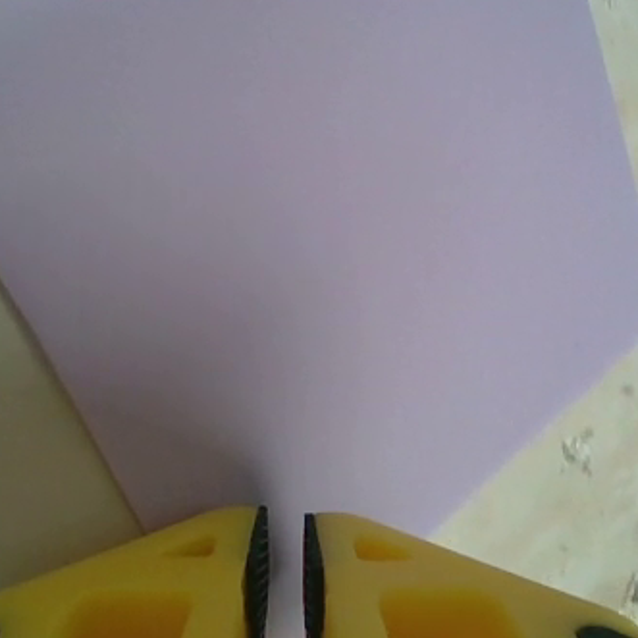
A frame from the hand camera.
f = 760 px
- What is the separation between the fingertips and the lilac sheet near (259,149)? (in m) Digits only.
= 0.049
